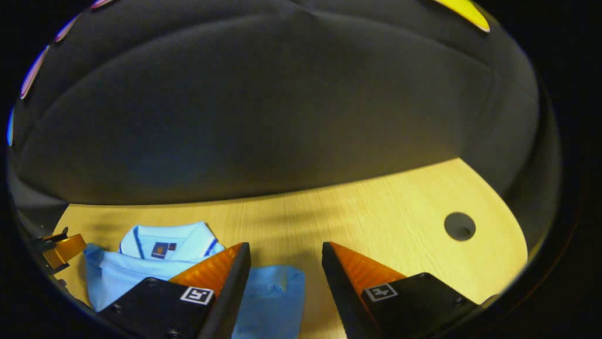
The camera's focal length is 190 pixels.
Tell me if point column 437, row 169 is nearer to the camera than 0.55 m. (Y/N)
Y.
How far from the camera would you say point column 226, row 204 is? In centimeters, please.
25.6
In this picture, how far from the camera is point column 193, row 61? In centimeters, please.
9.3
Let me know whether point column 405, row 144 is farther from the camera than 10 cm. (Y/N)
Y.
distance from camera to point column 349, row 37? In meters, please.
0.101
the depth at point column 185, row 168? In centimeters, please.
17.9
